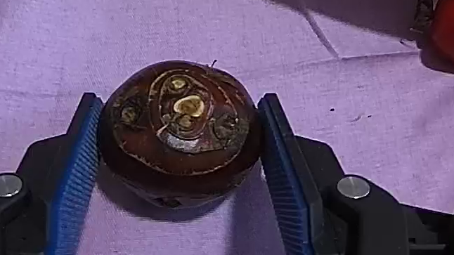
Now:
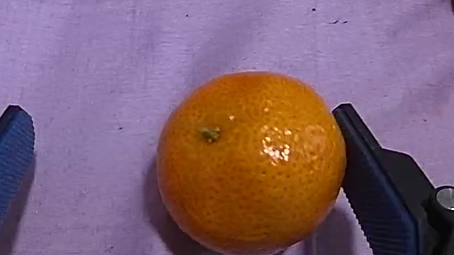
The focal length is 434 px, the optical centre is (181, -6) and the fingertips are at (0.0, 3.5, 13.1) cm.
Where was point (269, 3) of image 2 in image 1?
[285, 102]
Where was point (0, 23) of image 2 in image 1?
out of view
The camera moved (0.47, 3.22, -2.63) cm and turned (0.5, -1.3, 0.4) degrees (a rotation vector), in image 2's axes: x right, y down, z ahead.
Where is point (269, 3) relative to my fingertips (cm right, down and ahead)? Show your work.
Same point in image 1: (285, 102)
Lens distortion: small
Without the rotation = (285, 102) rotated by (-0.5, 1.3, -0.4) degrees = (296, 106)
Parallax in y = 106 − 3 = 103 px
Pixels from centre = 106 − (-6) = 112 px
Depth = (focal length × move down − pixels from centre × move ahead) ÷ parallax = (434 × 3.22 − 112 × (-2.63)) ÷ 103 = (1397.48 − (-294.56)) ÷ 103 = 1692.04 ÷ 103 = 16.4 cm
Right of the camera = (x − centre x) × depth ÷ focal length = (269 − 181) × 16.4 ÷ 434 = 3.3 cm
Down from the camera = (y − centre y) × depth ÷ focal length = (3 − (-6)) × 16.4 ÷ 434 = 0.3 cm
From the fingertips = (right, down, depth) − fingertips = (3.3, 0.3, 16.4) − (0.0, 3.5, 13.1) = (3.3, -3.2, 3.3) cm
Between the fingers? no
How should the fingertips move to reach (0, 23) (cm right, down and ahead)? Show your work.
Same point in image 1: out of view, so can't triangulate
Depth ≈ 15.9 cm
Right of the camera ≈ -7.1 cm
Down from the camera ≈ 1.1 cm
From the fingertips = (right, down, depth) − fingertips = (-7.1, 1.1, 15.9) − (0.0, 3.5, 13.1) = (-7.1, -2.4, 2.8) cm
Between the fingers? no
